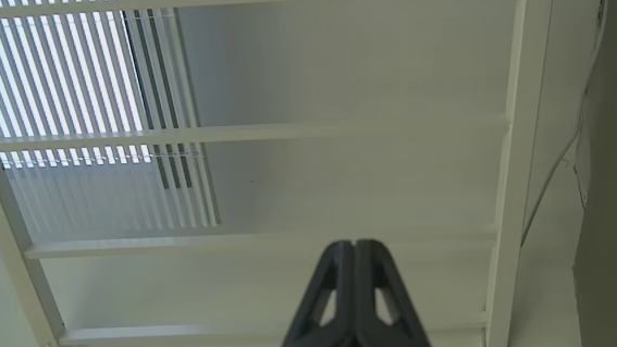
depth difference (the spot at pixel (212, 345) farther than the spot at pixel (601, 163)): 15.9 cm
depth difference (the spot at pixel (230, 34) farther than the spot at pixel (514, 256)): 13.5 cm
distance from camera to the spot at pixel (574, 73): 95.2 cm
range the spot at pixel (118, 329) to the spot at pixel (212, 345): 19.4 cm
